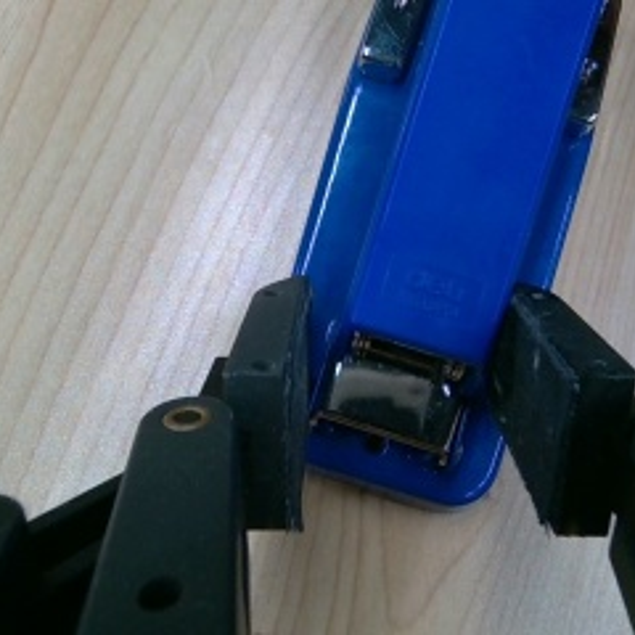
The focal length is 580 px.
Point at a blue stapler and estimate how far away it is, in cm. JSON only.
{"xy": [469, 104], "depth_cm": 8.1}
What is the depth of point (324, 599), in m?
0.110
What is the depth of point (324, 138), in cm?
13.6
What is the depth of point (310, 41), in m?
0.144
